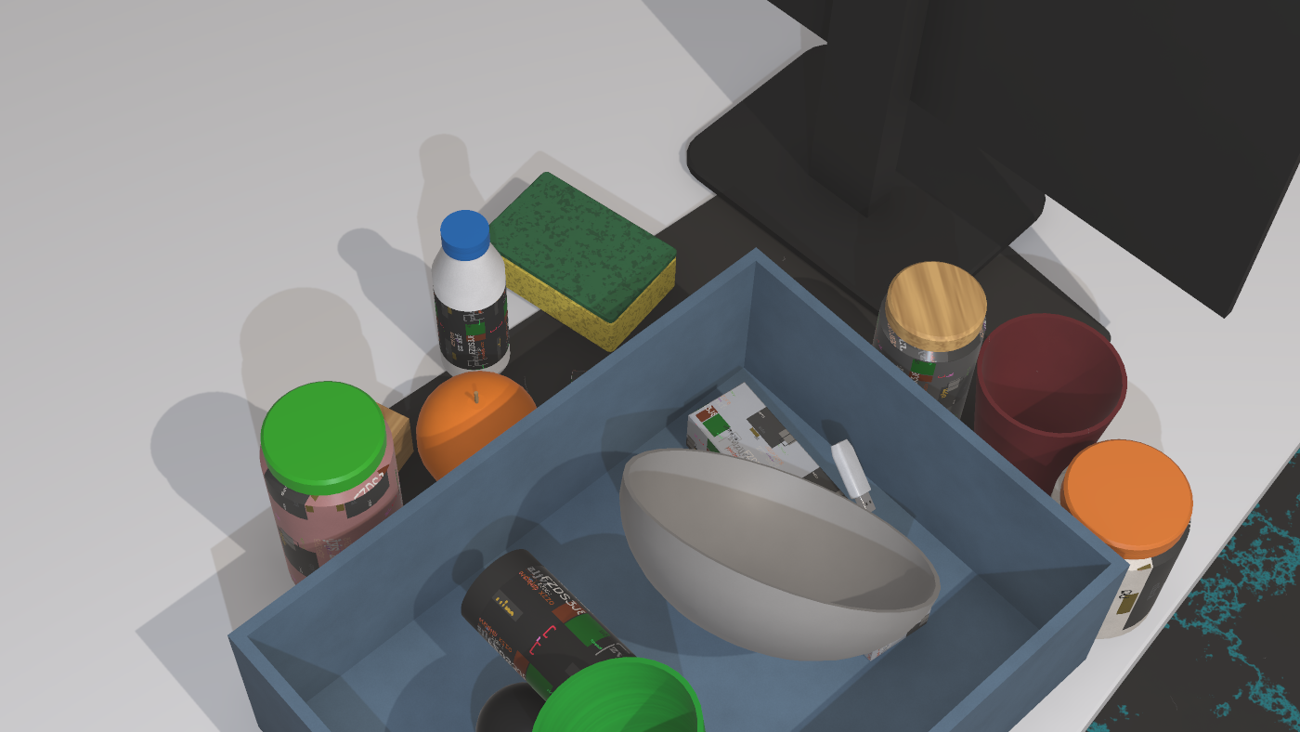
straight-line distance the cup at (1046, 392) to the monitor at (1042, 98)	19 cm
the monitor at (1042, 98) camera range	120 cm
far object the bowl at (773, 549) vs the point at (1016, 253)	the point at (1016, 253)
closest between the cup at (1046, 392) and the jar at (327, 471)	the jar
